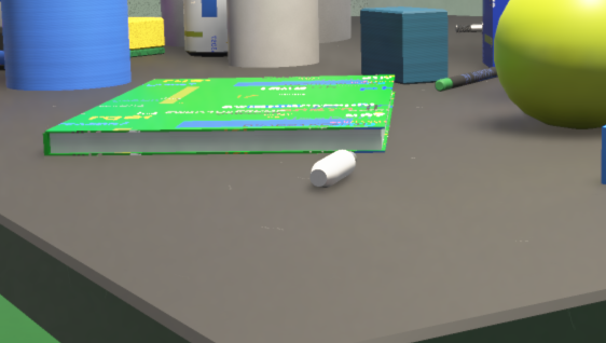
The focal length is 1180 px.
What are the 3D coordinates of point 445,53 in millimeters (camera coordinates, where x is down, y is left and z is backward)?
(-76, -92, -769)

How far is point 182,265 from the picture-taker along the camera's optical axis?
327mm

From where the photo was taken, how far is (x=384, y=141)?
528 mm

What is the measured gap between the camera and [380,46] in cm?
79.3

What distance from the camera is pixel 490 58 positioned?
84.7 cm

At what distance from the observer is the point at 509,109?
0.632 m

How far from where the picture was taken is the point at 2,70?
0.955 meters

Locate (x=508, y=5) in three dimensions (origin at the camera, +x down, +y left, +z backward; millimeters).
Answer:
(-76, -95, -550)

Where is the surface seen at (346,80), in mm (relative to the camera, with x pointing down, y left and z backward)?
(-53, -26, -694)

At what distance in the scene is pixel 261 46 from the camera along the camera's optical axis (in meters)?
0.911

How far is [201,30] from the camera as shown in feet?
3.353

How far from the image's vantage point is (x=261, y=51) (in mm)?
911
